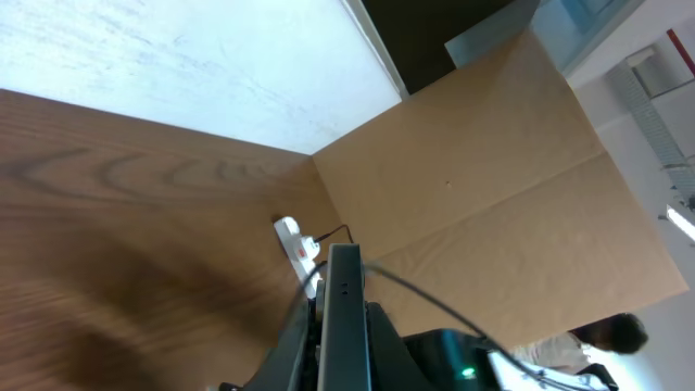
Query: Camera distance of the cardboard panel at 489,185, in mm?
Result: about 1040 mm
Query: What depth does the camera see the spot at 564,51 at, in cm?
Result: about 231.7 cm
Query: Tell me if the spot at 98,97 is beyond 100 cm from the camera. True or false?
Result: false
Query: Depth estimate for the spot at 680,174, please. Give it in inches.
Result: about 108.9 in
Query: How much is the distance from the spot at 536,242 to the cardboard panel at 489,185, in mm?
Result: about 209 mm
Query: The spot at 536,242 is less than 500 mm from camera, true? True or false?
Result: false
